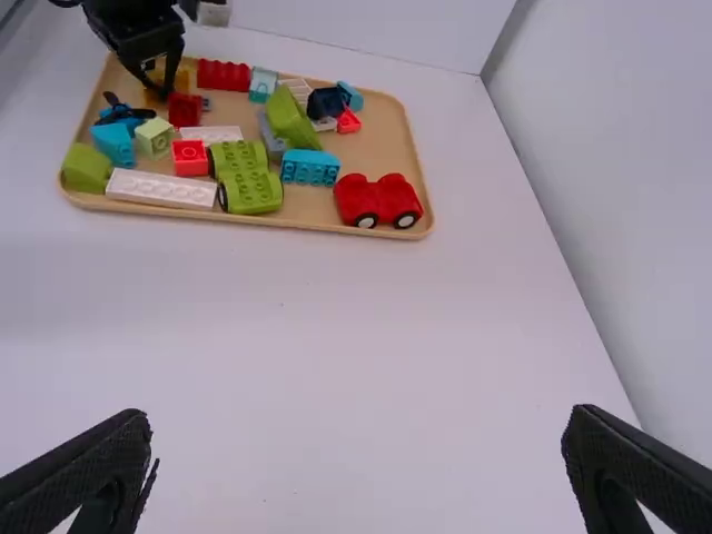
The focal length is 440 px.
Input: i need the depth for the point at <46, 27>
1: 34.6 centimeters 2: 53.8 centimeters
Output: 2
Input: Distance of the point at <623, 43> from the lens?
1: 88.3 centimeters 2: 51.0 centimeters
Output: 2
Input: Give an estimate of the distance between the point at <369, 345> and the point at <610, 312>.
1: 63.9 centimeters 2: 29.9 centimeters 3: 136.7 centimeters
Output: 2
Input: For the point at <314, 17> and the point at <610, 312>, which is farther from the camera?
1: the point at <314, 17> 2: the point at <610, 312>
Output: 1
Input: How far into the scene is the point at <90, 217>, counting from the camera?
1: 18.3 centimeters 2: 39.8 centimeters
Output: 2
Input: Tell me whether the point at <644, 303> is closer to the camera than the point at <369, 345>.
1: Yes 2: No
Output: 2
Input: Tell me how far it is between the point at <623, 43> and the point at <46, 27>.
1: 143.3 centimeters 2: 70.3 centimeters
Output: 2
